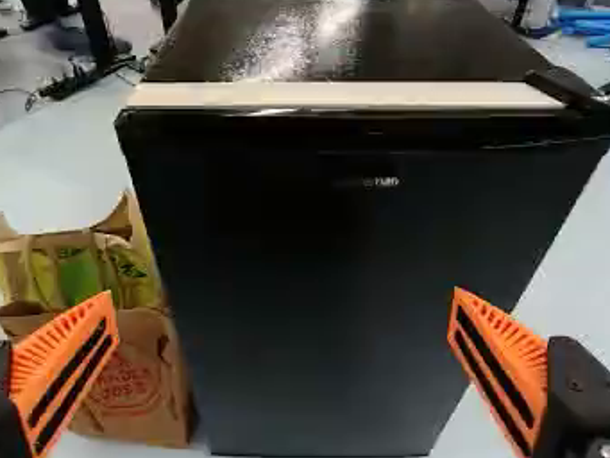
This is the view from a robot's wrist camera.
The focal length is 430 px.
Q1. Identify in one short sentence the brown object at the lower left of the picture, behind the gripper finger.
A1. It is a brown paper shopping bag.

Q2. Is the camera closer to the black fridge seen at (x=305, y=281) than to point (x=514, y=183)?
A2. no

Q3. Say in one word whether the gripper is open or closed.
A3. Open

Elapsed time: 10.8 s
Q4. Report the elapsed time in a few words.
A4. 10.8 seconds

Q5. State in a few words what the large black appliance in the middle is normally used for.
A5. Keeping food and drinks cold

Q6. What is the distance between the camera and point (x=231, y=144)? Report lengths in cm.
A6. About 38.4 cm.

